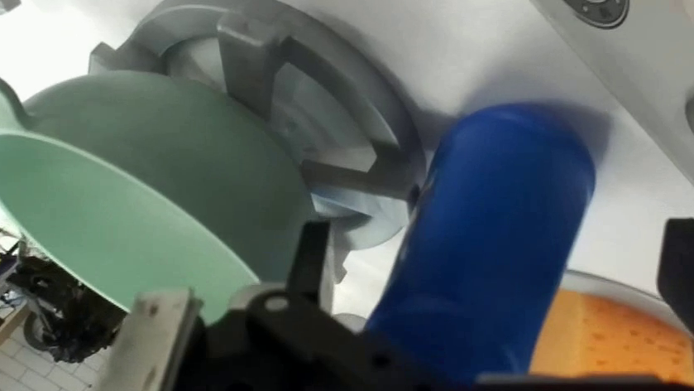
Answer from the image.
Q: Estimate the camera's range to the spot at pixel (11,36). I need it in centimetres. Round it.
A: 29 centimetres.
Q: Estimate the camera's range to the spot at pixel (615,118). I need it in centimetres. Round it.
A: 17 centimetres.
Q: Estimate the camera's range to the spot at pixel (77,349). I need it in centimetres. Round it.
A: 126 centimetres.
